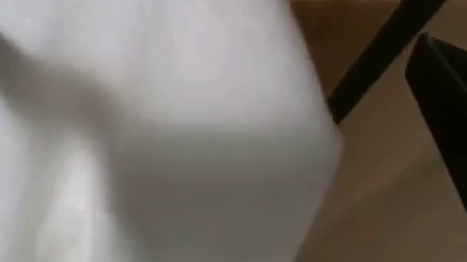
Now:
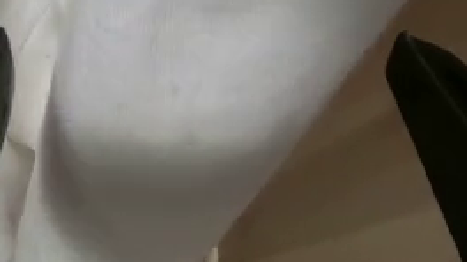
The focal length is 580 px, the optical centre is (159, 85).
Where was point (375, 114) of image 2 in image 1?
[395, 176]
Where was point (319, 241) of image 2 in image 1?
out of view
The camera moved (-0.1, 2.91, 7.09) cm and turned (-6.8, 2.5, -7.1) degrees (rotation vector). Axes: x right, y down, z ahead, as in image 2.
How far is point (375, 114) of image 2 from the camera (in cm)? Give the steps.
In image 1: (395, 176)
Lens distortion: small
Corrected for the turn = (395, 176) rotated by (6.8, -2.5, 7.1) degrees = (355, 132)
Parallax in x = 355 − 375 = -20 px
Pixels from centre = 355 − 159 = 196 px
Depth = (focal length × move right − pixels from centre × move ahead) / parallax = (580 × (-0.1) − 196 × 7.09) / (-20) = (-58 − 1389.64) / (-20) = -1447.64 / (-20) = 72.4 cm
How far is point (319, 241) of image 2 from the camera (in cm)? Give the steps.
In image 1: out of view, so can't triangulate
Depth by eye ≈ 89.4 cm
